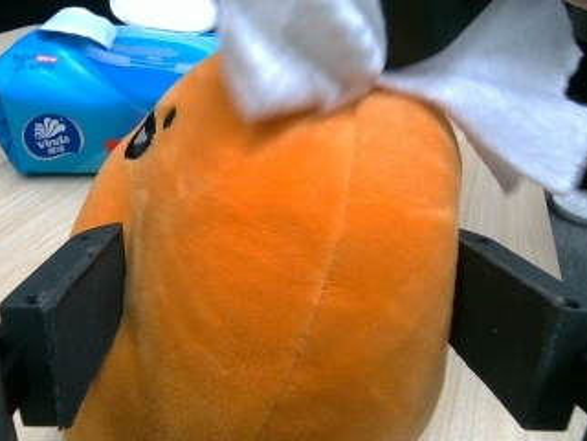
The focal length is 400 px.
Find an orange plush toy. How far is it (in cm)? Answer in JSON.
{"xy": [283, 276], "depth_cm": 6.7}
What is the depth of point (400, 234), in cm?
6.8
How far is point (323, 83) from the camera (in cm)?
7.3
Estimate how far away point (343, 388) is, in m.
0.067
